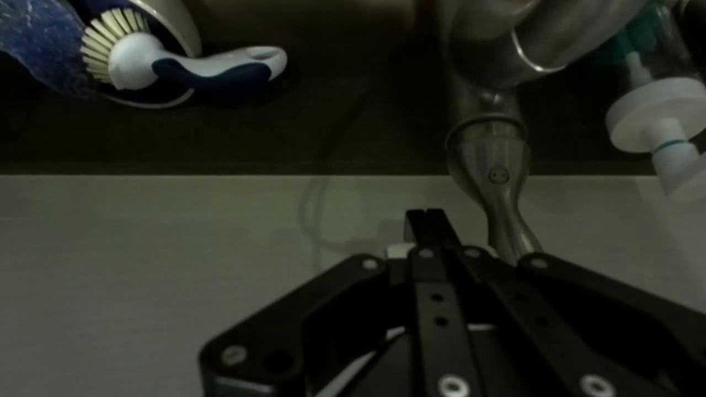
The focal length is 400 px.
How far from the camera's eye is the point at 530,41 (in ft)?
0.53

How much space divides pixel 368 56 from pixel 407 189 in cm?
12.6

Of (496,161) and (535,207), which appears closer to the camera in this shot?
(496,161)

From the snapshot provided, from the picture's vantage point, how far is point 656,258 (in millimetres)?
318

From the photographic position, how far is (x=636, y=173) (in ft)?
1.12

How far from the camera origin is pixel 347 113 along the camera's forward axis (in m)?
0.38

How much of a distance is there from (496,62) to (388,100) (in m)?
0.18

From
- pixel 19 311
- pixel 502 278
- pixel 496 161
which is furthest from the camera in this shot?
pixel 19 311

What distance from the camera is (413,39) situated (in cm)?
35.1

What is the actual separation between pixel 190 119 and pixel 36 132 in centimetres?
15.2

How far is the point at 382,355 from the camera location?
9.0 centimetres

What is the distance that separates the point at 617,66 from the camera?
302 mm

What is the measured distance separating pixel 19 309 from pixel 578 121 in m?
0.49

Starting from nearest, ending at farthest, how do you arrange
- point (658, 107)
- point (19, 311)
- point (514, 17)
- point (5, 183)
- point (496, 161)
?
point (514, 17) < point (496, 161) < point (658, 107) < point (19, 311) < point (5, 183)

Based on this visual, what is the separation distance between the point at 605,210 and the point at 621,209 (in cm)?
1.3

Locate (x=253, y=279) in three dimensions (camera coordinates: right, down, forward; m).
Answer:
(-0.084, 0.066, 0.336)

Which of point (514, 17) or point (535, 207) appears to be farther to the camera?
point (535, 207)

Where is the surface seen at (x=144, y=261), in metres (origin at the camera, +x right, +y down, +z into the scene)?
(-0.181, 0.053, 0.348)

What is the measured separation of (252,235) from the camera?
351 millimetres

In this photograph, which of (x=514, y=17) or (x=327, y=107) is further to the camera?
(x=327, y=107)

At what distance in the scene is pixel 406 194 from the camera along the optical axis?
0.36 meters

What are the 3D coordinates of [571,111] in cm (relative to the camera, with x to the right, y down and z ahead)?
(18.1, -7.4, 33.9)

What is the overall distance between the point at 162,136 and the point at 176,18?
11.4cm
